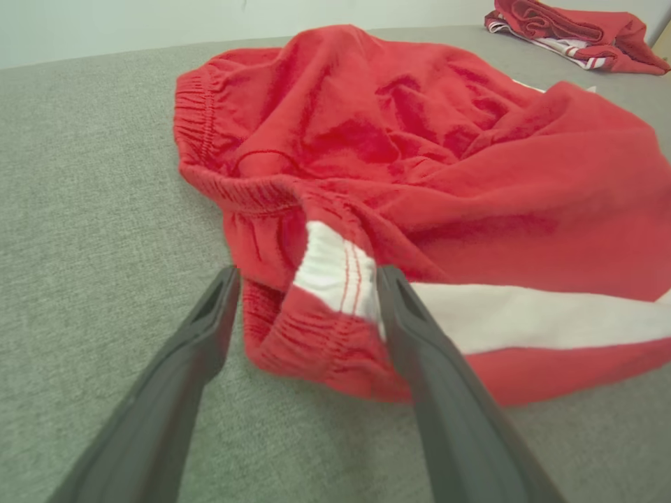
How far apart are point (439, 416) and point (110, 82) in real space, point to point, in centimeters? 29.7
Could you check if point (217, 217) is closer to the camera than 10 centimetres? No
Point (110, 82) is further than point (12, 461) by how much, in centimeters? 14.7
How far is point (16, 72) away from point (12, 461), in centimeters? 30.3
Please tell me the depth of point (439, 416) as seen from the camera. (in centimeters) 6.8
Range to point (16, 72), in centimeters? 24.2
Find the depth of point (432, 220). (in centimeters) 13.6
